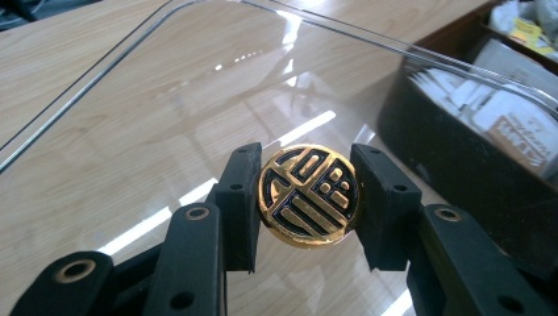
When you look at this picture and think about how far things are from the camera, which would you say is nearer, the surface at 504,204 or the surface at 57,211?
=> Between the surface at 504,204 and the surface at 57,211, the one that comes first in depth is the surface at 504,204.
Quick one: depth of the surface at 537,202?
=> The distance from the camera to the surface at 537,202 is 0.154 m.
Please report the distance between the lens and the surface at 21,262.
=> Measured from the camera, the surface at 21,262 is 0.184 m away.
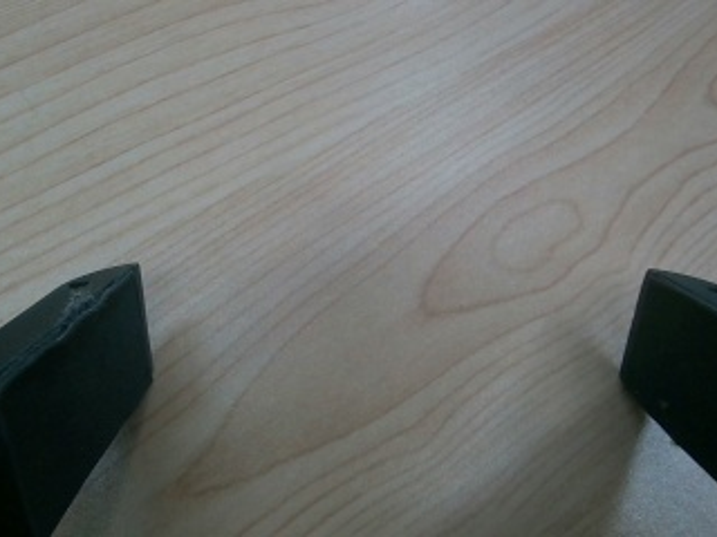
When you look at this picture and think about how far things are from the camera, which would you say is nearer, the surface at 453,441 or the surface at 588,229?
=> Between the surface at 453,441 and the surface at 588,229, the one that comes first in depth is the surface at 453,441.
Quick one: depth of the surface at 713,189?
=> The distance from the camera to the surface at 713,189 is 0.118 m.
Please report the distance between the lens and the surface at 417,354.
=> Measured from the camera, the surface at 417,354 is 0.098 m away.
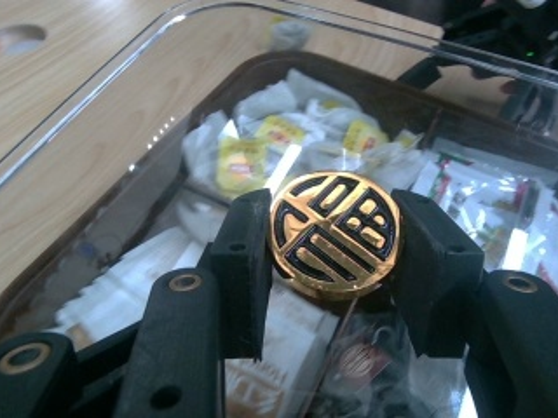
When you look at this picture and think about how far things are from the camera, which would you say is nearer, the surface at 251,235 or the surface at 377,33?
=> Between the surface at 251,235 and the surface at 377,33, the one that comes first in depth is the surface at 251,235.
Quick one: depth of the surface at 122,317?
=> The distance from the camera to the surface at 122,317 is 0.186 m.
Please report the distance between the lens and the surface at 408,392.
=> Measured from the camera, the surface at 408,392 is 0.152 m away.
